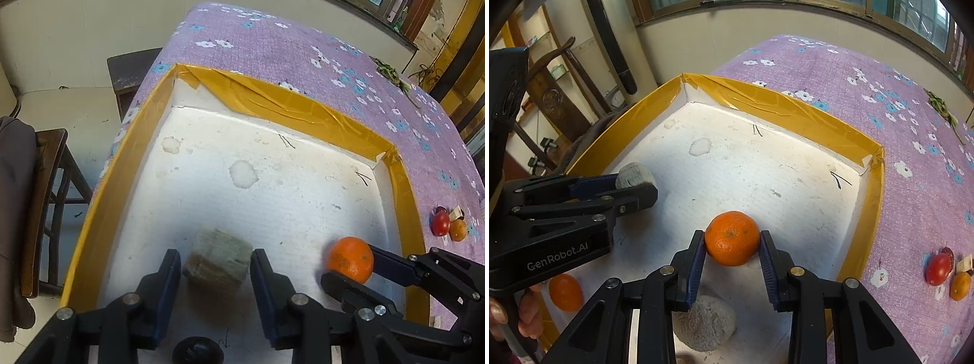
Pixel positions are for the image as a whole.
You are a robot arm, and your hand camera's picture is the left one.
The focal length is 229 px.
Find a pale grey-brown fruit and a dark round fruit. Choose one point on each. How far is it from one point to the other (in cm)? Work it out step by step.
Pale grey-brown fruit: at (217, 261), depth ~ 10.2 cm
Dark round fruit: at (197, 358), depth ~ 8.8 cm
Gap across the image ~ 4.7 cm
Depth gap = 10.2 - 8.8 = 1.4 cm
Distance = sqrt(gap across the image**2 + depth gap**2) = sqrt(4.7**2 + 1.4**2) = 4.9 cm
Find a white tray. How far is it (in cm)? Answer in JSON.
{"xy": [292, 170], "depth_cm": 17.8}
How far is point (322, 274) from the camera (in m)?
0.14
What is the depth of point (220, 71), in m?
0.16
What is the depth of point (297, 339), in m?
0.06
